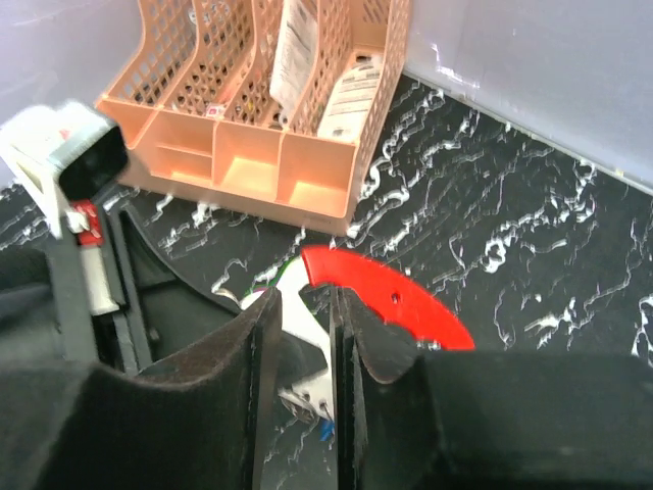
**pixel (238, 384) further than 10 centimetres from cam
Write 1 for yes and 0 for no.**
0

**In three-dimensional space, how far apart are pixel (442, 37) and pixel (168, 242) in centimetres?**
around 45.3 centimetres

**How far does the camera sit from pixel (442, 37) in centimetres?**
around 54.5 centimetres

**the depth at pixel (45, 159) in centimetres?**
around 16.9 centimetres

